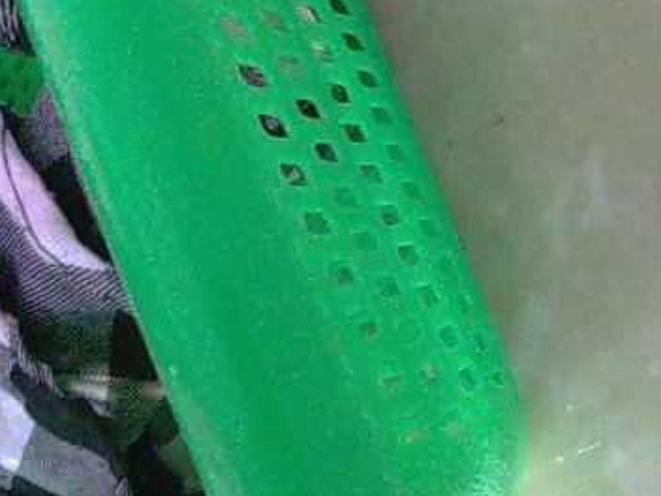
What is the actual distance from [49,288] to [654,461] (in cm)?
13.6

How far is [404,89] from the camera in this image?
6.04 inches

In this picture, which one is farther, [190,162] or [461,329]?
[461,329]

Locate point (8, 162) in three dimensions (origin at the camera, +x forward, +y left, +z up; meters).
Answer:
(0.163, 0.070, 0.019)

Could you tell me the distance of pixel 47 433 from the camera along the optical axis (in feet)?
0.623

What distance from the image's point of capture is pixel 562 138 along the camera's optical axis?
135 millimetres

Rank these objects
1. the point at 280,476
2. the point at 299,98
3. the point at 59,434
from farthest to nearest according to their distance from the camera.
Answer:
1. the point at 59,434
2. the point at 299,98
3. the point at 280,476

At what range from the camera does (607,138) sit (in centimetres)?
13.0

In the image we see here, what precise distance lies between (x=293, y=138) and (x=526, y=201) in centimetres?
5.4

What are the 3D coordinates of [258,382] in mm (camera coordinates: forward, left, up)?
(61, 6, -11)

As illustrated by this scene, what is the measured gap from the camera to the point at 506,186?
0.144 metres

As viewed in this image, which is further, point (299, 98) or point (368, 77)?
point (368, 77)

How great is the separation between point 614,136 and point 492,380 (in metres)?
0.051

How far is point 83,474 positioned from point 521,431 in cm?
11.4

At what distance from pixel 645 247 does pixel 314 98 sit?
0.213 ft

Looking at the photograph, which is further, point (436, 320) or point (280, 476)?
point (436, 320)

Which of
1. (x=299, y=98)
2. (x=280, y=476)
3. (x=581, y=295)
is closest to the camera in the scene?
(x=280, y=476)

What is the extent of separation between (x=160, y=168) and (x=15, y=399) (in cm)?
14.6

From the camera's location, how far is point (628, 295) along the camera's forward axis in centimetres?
13.3

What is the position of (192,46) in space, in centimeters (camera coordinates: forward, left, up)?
(6.7, 1.2, 1.8)

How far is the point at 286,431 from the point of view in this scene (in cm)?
6.0

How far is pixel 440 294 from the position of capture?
0.134 meters

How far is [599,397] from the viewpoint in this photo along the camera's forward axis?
0.140 m
